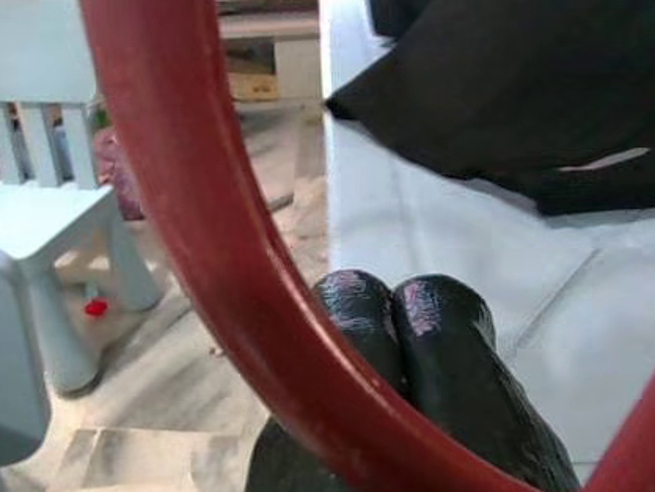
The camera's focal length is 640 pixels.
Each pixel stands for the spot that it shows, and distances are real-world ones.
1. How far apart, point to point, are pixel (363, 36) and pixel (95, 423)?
94.3 centimetres
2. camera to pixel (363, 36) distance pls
46.1 centimetres
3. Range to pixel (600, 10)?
31.3 centimetres
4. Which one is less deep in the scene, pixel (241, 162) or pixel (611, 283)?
pixel (241, 162)
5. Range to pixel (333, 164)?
30.1 centimetres
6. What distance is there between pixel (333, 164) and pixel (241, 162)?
24.6 centimetres
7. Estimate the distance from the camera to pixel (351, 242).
24.8 centimetres
